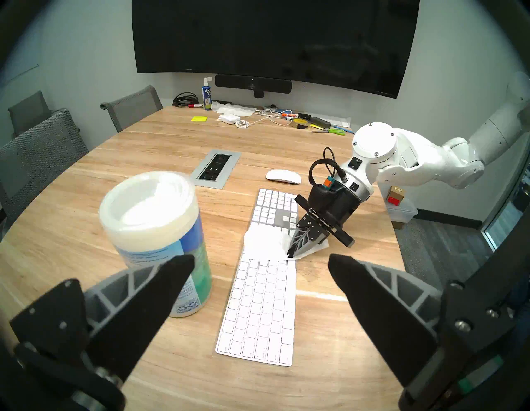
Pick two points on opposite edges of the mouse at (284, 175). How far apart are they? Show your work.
Real size: about 11.4 cm
Endpoints: (266, 173), (301, 178)
Apparent size = sqrt((301 - 266)^2 + (178 - 173)^2) = 35 px
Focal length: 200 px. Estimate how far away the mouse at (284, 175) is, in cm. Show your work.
Depth = focal length * real size / apparent size = 200 * 11.4 / 35 = 65.1 cm
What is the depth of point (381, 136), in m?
0.32
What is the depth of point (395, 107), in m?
1.16
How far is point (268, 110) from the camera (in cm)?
126.0
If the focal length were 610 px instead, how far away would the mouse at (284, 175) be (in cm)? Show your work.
Depth = focal length * real size / apparent size = 610 * 11.4 / 35 = 198.7 cm
